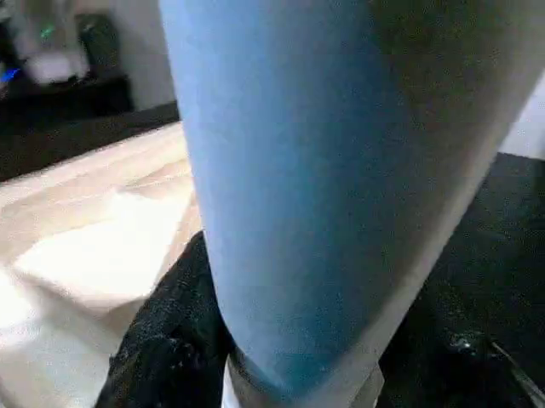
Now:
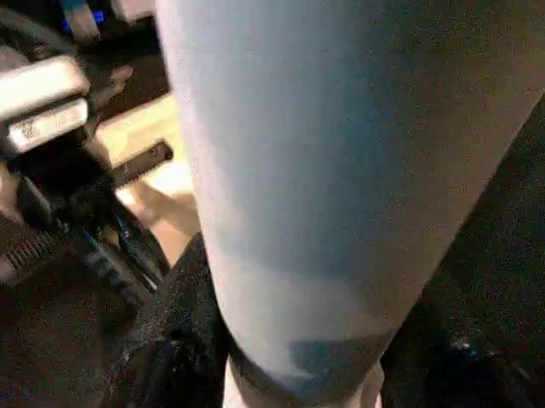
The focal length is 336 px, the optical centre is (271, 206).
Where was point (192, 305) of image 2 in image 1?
on the gripper
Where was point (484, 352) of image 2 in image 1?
on the gripper
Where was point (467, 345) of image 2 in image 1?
on the gripper
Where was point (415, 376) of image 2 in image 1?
on the gripper
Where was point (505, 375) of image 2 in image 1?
on the gripper
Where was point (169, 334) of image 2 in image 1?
on the gripper
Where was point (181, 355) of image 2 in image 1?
on the gripper
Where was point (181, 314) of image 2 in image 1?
on the gripper
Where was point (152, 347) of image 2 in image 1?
on the gripper
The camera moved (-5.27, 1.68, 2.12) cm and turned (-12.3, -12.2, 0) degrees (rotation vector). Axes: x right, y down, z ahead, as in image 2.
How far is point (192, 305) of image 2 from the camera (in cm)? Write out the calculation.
Match in image 1: it moves with the camera, so can't triangulate
Estimated depth ≈ 7.5 cm
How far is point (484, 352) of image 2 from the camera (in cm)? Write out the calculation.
Match in image 1: it moves with the camera, so can't triangulate
Estimated depth ≈ 6.5 cm
